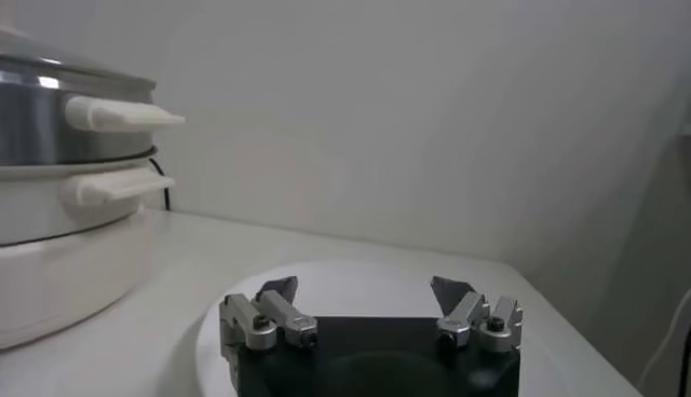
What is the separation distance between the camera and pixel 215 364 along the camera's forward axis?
0.843ft

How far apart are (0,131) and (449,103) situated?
0.538 m

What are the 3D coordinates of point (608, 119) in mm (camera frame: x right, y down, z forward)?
(425, -137, 582)

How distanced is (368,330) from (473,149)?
510mm

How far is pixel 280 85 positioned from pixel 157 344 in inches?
16.83

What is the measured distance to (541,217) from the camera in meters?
0.628

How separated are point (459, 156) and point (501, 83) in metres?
0.132

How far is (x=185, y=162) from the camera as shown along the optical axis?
62.4cm

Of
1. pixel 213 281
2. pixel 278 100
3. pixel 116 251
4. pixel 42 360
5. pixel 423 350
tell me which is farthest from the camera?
pixel 278 100

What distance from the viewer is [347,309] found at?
39.4 cm

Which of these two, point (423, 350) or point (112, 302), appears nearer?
point (423, 350)

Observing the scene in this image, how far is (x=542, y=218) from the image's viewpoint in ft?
2.061

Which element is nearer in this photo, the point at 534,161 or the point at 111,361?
the point at 111,361

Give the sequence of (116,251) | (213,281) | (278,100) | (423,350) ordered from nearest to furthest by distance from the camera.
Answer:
(423,350)
(116,251)
(213,281)
(278,100)

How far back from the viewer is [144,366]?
0.275 meters

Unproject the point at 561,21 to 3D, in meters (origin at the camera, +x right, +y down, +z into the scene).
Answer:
(0.326, -0.279, 0.545)

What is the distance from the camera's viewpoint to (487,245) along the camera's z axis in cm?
64.4

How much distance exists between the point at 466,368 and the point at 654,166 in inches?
26.67

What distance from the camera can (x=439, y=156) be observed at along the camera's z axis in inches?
23.85

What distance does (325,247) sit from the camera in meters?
0.585

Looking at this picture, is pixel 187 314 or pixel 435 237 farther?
pixel 435 237

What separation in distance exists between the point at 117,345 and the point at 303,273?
19.0 centimetres

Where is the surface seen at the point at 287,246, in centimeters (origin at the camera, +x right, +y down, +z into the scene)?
(-9.8, 6.9, 56.7)
